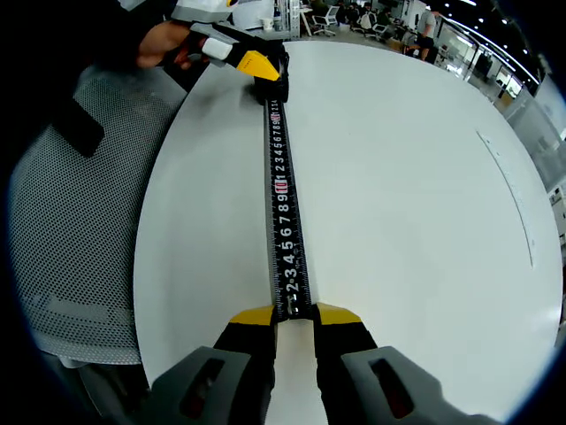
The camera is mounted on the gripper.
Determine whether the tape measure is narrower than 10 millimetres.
No

